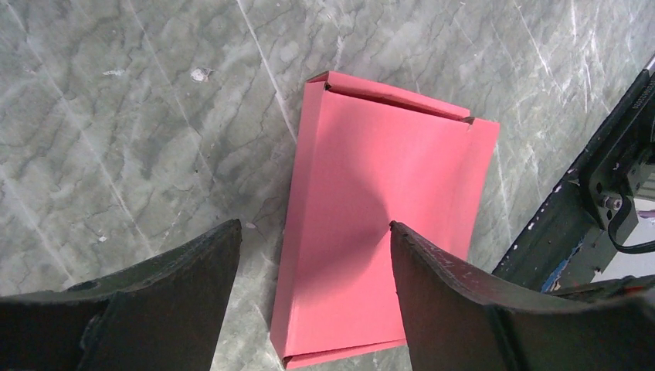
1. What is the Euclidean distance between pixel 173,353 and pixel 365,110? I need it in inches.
about 4.2 in
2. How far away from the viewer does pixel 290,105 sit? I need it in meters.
about 0.153 m
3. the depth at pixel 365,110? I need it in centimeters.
about 13.9 cm
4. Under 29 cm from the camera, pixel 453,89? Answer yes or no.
yes
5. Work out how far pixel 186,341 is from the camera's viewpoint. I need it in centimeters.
about 9.5 cm
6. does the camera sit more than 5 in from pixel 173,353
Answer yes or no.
no
